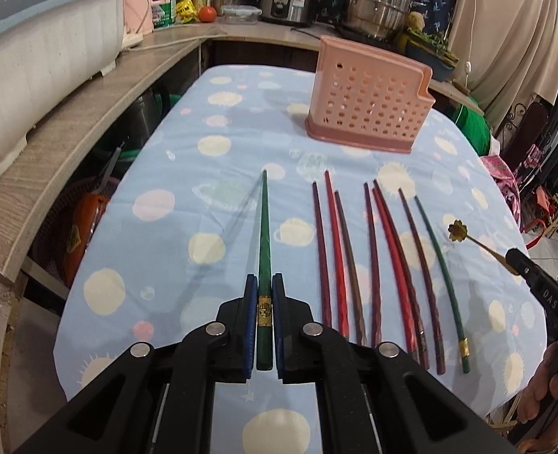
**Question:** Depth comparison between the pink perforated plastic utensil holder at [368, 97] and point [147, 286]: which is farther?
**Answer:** pink perforated plastic utensil holder at [368, 97]

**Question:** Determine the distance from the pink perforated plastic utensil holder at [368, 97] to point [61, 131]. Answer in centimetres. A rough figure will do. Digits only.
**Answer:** 40

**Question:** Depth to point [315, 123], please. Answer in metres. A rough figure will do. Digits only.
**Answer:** 0.33

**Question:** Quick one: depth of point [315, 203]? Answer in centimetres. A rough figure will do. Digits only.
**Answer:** 27

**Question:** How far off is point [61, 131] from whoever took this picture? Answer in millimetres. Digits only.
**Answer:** 199

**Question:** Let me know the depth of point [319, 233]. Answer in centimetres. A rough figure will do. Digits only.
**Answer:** 25

